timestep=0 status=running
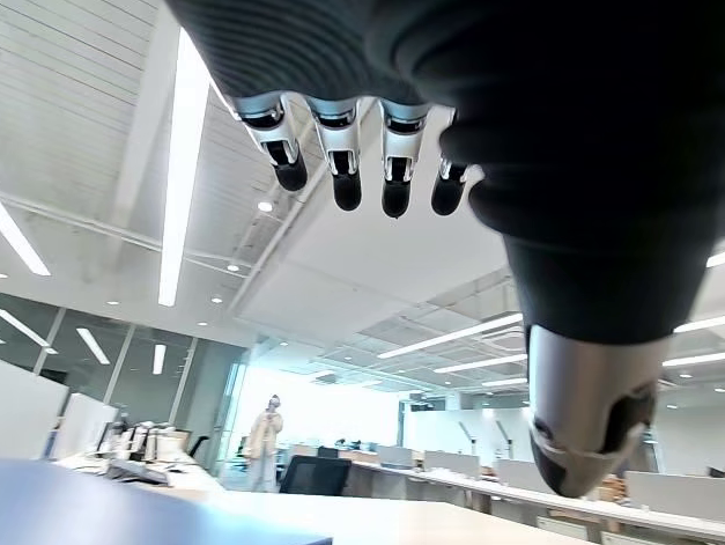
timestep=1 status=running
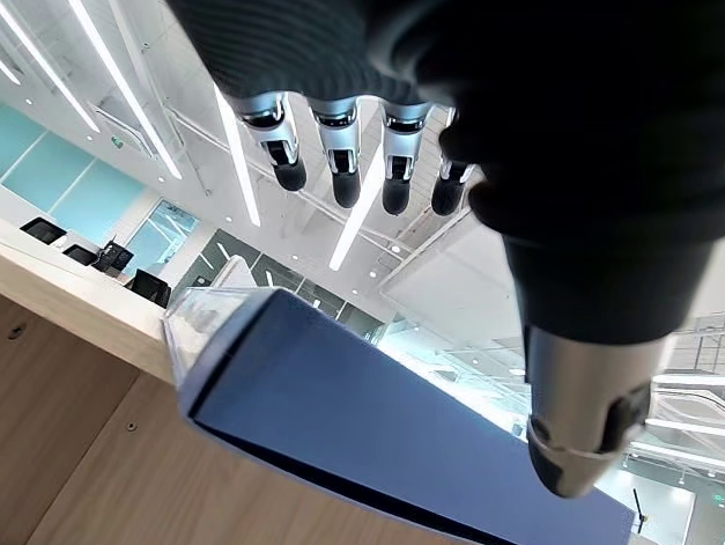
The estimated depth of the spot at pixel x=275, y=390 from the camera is 13 centimeters.
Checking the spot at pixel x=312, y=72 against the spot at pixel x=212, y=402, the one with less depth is the spot at pixel x=312, y=72.
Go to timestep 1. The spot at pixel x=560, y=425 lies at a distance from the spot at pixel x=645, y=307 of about 4 centimeters.
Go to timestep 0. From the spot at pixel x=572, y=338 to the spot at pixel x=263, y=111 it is 10 centimeters.
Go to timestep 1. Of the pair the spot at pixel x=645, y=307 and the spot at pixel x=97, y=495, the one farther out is the spot at pixel x=97, y=495.
